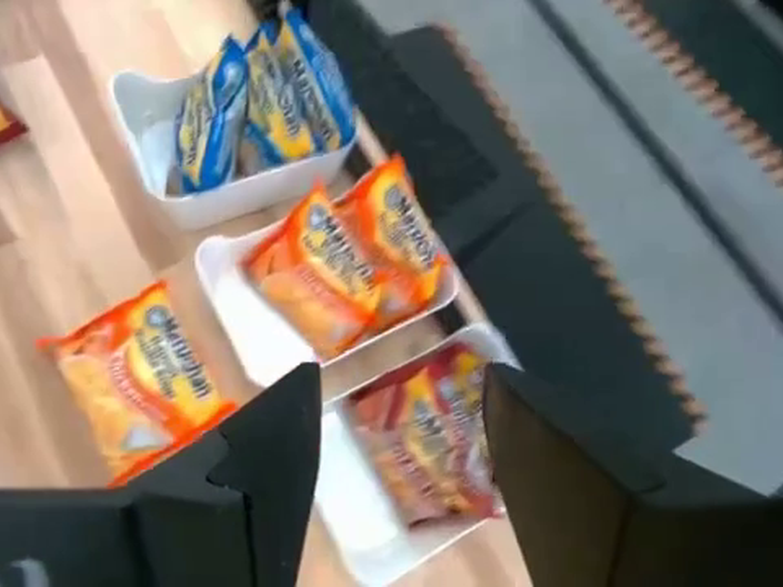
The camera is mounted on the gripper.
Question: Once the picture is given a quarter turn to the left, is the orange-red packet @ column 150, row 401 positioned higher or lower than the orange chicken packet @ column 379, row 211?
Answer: Lower

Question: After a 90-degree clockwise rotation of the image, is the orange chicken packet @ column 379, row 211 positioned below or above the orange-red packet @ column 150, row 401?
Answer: Below

